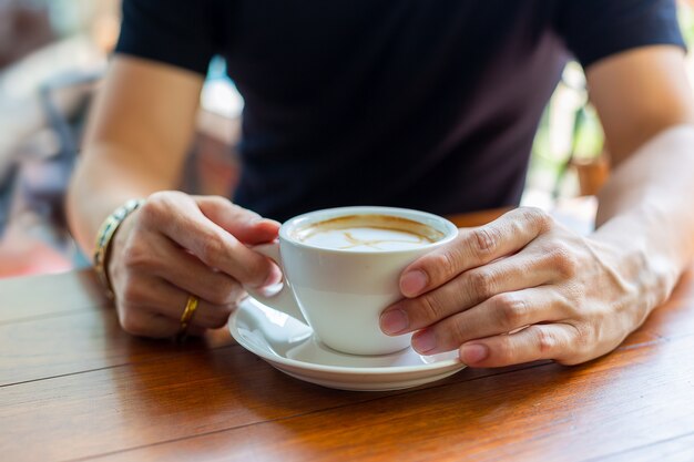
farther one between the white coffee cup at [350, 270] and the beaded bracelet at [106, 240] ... The beaded bracelet.
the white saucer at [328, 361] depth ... 0.614 m.
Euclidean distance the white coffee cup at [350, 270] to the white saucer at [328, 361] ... 0.060 m.
